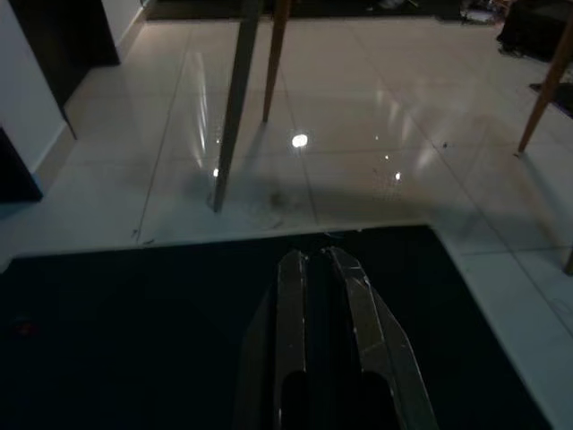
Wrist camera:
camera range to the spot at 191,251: 101 centimeters
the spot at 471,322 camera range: 91 centimeters
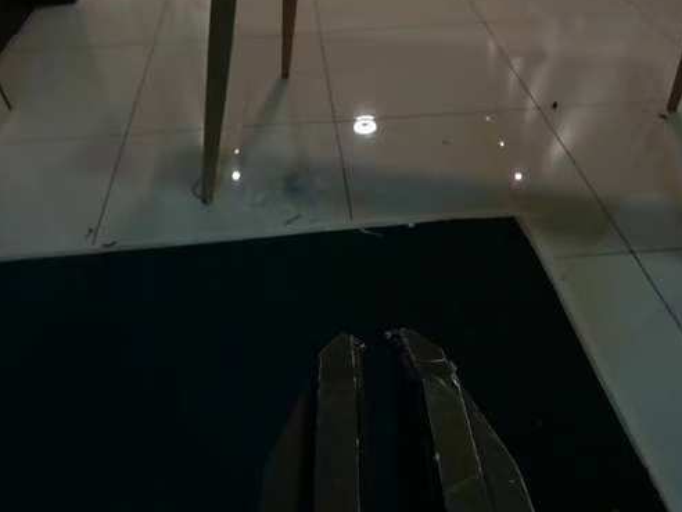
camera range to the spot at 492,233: 118 centimeters
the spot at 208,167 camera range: 119 centimeters
